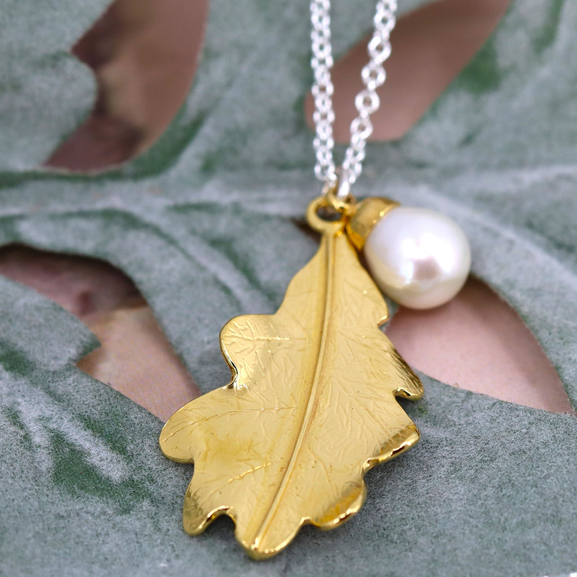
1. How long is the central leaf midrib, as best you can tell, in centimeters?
2.3
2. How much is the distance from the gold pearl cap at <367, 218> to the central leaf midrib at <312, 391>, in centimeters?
1.8
